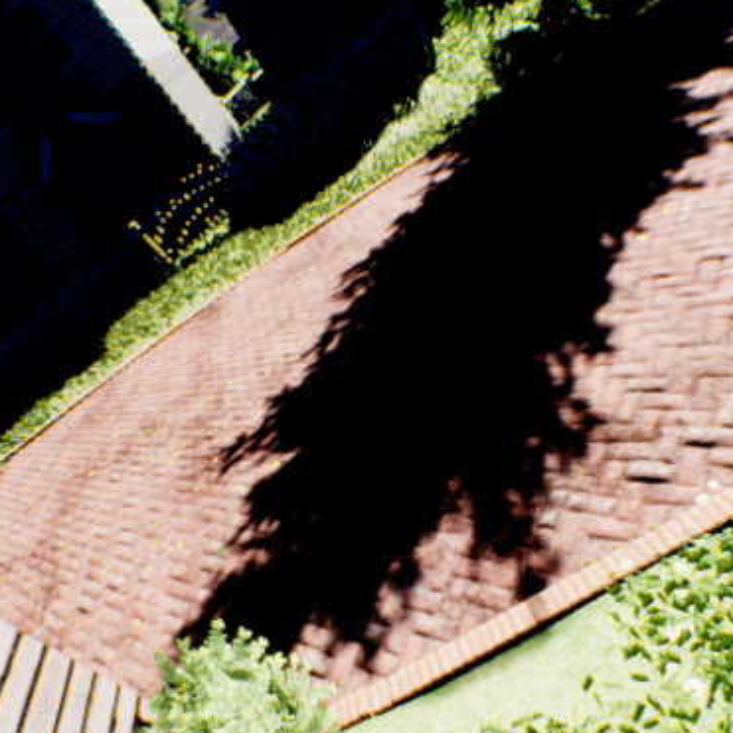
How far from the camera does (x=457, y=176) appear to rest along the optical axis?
10.6m

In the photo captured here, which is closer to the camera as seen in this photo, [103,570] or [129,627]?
[129,627]

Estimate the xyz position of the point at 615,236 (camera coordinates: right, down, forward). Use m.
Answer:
(2.53, -1.26, 6.66)

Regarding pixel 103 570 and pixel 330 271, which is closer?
pixel 103 570

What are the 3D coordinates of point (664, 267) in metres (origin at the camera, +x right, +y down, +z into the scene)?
(2.66, -0.83, 5.79)

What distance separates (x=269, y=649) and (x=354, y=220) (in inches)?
337

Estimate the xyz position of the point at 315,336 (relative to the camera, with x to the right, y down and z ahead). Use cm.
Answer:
(-69, -33, 866)

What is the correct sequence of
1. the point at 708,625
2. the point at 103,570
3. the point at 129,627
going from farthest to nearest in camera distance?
the point at 103,570, the point at 129,627, the point at 708,625

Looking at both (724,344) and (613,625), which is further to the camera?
(724,344)

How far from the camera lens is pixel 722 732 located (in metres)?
2.52

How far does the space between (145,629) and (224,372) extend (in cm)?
450

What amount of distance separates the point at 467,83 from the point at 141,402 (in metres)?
9.45

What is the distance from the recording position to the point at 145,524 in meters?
7.27

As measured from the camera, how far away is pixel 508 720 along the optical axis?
126 inches

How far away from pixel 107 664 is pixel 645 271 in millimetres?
6127

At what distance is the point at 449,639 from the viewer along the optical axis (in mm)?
3800

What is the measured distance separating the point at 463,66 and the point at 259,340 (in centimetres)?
866

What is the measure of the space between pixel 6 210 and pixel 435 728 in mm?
19155

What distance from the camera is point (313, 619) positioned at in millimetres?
4541

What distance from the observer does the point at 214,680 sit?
3.27 metres

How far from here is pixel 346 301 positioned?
9.03 metres

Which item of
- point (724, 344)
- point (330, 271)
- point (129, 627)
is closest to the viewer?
point (724, 344)

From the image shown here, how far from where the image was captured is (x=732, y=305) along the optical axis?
4.95m
